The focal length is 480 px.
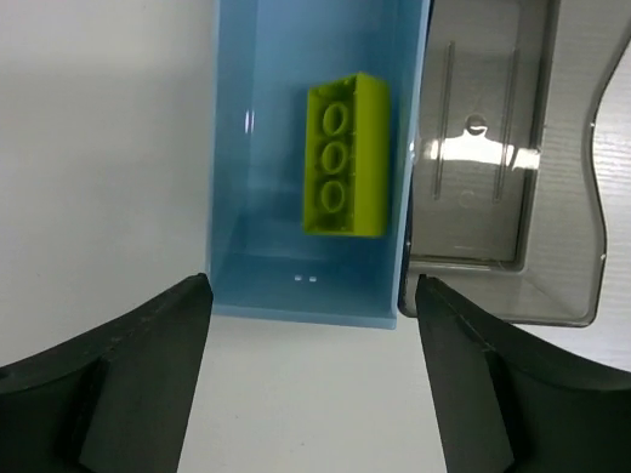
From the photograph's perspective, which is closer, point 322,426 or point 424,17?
point 424,17

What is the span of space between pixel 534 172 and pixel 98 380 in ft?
0.73

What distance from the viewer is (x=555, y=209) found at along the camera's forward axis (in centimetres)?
24.0

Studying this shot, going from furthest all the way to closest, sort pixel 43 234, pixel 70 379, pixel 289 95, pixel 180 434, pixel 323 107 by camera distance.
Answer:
pixel 43 234
pixel 289 95
pixel 323 107
pixel 180 434
pixel 70 379

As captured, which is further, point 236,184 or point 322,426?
point 322,426

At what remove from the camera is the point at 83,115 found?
0.24 metres

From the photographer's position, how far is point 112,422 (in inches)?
3.33

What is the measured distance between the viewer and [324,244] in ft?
0.81

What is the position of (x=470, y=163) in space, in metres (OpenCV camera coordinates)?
(0.078, -0.037, 0.237)

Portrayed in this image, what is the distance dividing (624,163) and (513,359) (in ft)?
0.68

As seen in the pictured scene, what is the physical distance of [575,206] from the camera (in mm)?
239

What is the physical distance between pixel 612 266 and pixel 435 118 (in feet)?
0.40

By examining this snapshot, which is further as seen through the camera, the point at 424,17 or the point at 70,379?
the point at 424,17

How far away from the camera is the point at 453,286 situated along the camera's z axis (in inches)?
9.83

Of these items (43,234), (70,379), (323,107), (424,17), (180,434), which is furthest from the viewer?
(43,234)

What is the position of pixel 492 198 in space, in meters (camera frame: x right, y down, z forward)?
(0.091, -0.020, 0.240)

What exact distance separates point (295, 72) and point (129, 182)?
10.2 centimetres

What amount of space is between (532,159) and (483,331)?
170mm

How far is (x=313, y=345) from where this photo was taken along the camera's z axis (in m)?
0.26

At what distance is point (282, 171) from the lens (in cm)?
24.0

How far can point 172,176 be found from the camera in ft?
0.80

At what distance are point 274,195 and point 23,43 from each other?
0.473 ft

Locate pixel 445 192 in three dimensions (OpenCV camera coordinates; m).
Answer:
(0.067, -0.023, 0.240)
